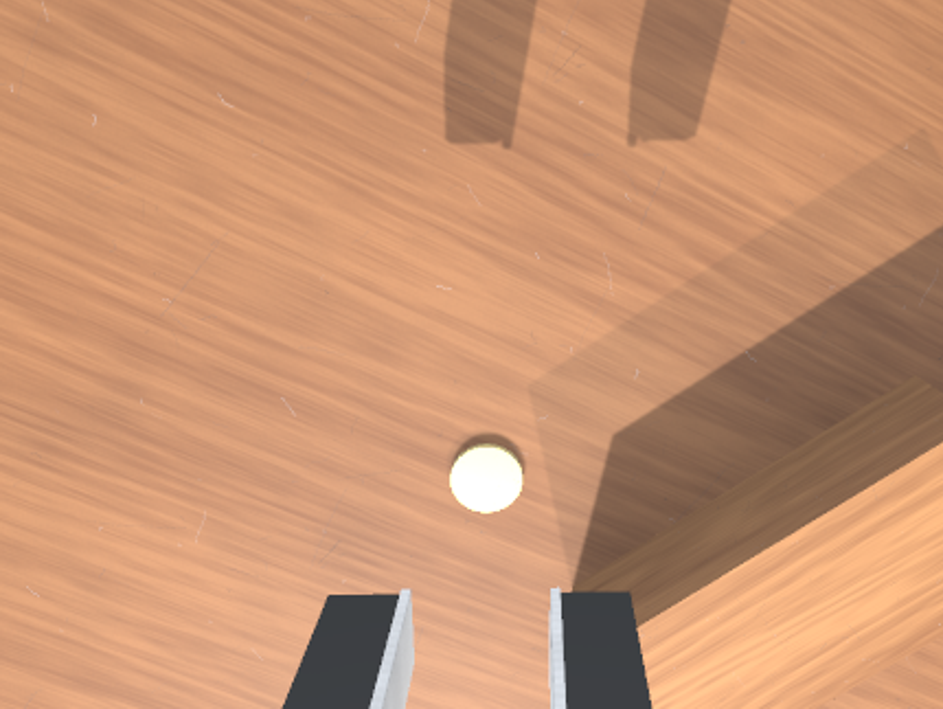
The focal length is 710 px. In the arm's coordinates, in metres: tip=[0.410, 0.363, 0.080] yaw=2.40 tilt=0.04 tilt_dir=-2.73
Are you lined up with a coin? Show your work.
Coin: at (485, 477)
Where the gripper would land: (493, 482)
Gap right in the picture ~ -0.001 m
Gap up in the picture ~ 0.001 m
Picture right, in the arm's axes = (cos(yaw), sin(yaw)) = (cos(2.40), sin(2.40)) = (-0.737, 0.675)
Picture up, in the arm's axes = (-sin(yaw), cos(yaw)) = (-0.675, -0.737)
Move = gap right * picture right + gap up * picture up = -0.001 * (-0.737, 0.675) + 0.001 * (-0.675, -0.737) = (0.000, -0.001) m
Goal = tip + move = (0.410, 0.363) + (0.000, -0.001) = (0.410, 0.362) m
Length of the move = sqrt(0.000**2 + (-0.001)**2) = 0.001 m
Lined up (within 0.02 m)? 0.001 < 0.02, so yes
